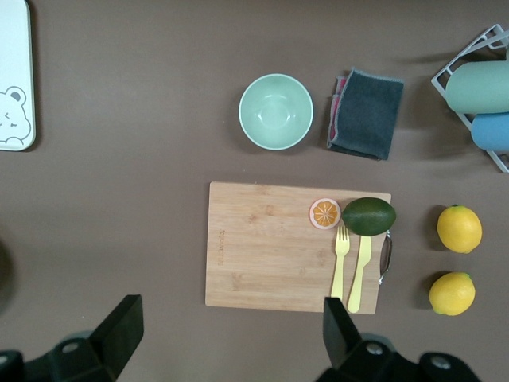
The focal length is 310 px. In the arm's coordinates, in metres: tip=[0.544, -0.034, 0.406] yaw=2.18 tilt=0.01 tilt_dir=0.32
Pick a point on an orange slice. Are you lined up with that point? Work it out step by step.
Orange slice: pixel (324, 211)
Going straight down, the gripper lands at: (248, 197)
Offset right in the image ≈ 0.137 m
Offset up in the image ≈ -0.026 m
Image right, in the arm's axes = (cos(yaw), sin(yaw)) = (cos(2.18), sin(2.18)) = (-0.572, 0.820)
Image up, in the arm's axes = (-sin(yaw), cos(yaw)) = (-0.820, -0.572)
Move = offset right * image right + offset up * image up = 0.137 * (-0.572, 0.820) + (-0.026) * (-0.820, -0.572) = (-0.057, 0.127) m
Goal = tip + move = (0.544, -0.034) + (-0.057, 0.127) = (0.487, 0.093) m
Distance to move = sqrt((-0.057)^2 + 0.127^2) = 0.139 m
Lined up (within 0.02 m)? 0.139 >= 0.02, so no
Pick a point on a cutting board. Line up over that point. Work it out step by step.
Cutting board: pixel (271, 262)
Going straight down, the gripper lands at: (248, 197)
Offset right in the image ≈ 0.041 m
Offset up in the image ≈ -0.123 m
Image right, in the arm's axes = (cos(yaw), sin(yaw)) = (cos(2.18), sin(2.18)) = (-0.572, 0.820)
Image up, in the arm's axes = (-sin(yaw), cos(yaw)) = (-0.820, -0.572)
Move = offset right * image right + offset up * image up = 0.041 * (-0.572, 0.820) + (-0.123) * (-0.820, -0.572) = (0.077, 0.104) m
Goal = tip + move = (0.544, -0.034) + (0.077, 0.104) = (0.621, 0.070) m
Distance to move = sqrt(0.077^2 + 0.104^2) = 0.129 m
Lined up before moving (within 0.02 m)? 0.129 >= 0.02, so no
